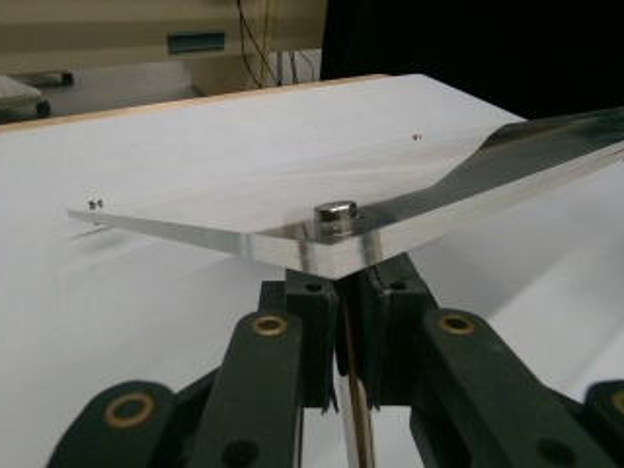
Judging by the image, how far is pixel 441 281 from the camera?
0.28 metres

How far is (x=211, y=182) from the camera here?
1.077ft

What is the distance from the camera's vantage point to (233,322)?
22.5 cm

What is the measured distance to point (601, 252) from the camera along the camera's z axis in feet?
1.08

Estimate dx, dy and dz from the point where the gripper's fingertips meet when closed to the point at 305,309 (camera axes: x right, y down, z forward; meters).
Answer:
(-0.006, 0.006, -0.036)

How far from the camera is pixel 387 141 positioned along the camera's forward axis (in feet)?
1.43

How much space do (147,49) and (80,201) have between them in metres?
1.25

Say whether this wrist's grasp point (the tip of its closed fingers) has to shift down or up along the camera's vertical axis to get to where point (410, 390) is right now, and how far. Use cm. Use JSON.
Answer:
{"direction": "down", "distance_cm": 2.2}

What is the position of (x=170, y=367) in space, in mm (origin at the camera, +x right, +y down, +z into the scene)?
(-67, 64, 199)

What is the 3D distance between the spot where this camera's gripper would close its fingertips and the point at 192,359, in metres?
0.12

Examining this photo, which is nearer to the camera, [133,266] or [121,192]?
[133,266]

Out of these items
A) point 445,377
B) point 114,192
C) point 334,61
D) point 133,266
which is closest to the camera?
point 445,377

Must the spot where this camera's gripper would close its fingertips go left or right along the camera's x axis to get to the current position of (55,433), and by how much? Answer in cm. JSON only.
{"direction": "left", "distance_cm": 10.9}

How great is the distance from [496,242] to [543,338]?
8.9 cm

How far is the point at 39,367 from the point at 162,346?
0.05 meters

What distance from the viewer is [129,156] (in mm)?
341

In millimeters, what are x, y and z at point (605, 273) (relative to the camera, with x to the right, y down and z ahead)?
(210, 29, 309)

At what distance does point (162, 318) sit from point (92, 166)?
0.551 ft

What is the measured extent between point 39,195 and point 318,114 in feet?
0.95

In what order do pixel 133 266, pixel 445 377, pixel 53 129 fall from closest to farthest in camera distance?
1. pixel 445 377
2. pixel 133 266
3. pixel 53 129

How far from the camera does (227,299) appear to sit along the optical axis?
9.35 inches

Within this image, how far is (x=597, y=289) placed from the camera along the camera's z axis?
293 mm

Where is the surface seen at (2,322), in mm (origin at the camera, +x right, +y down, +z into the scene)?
(-154, 44, 202)

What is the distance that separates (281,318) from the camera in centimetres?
7.5

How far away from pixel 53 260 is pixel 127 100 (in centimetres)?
172.5

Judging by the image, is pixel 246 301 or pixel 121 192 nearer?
pixel 246 301
